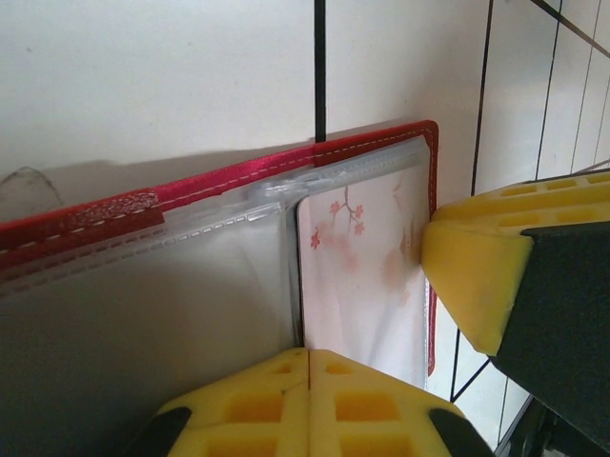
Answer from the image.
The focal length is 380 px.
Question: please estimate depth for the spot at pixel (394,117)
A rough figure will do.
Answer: The spot at pixel (394,117) sits about 11 centimetres away.

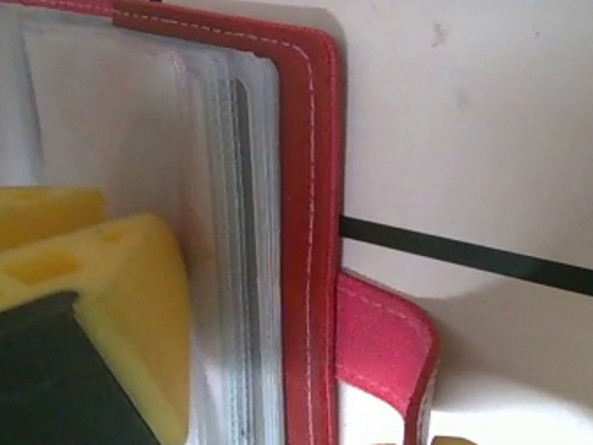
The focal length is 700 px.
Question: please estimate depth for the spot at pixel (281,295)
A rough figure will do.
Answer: The spot at pixel (281,295) sits about 13 centimetres away.

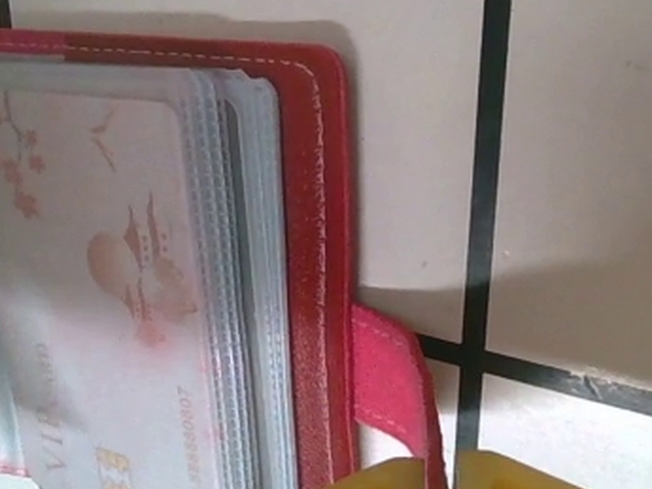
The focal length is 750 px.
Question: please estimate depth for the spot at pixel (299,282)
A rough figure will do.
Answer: The spot at pixel (299,282) sits about 12 centimetres away.

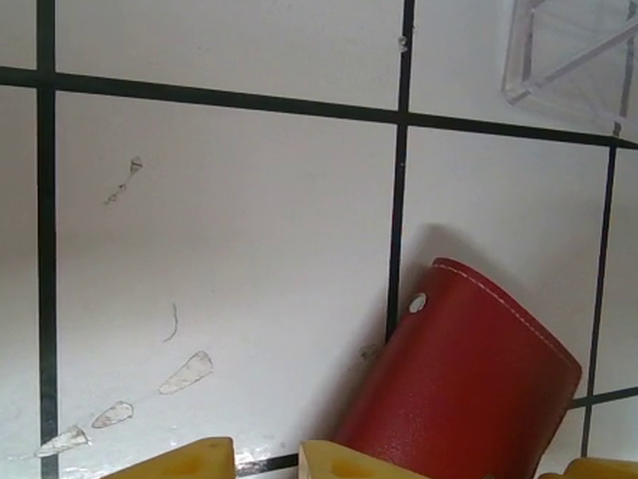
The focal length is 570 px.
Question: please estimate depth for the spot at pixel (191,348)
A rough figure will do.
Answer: The spot at pixel (191,348) sits about 15 centimetres away.

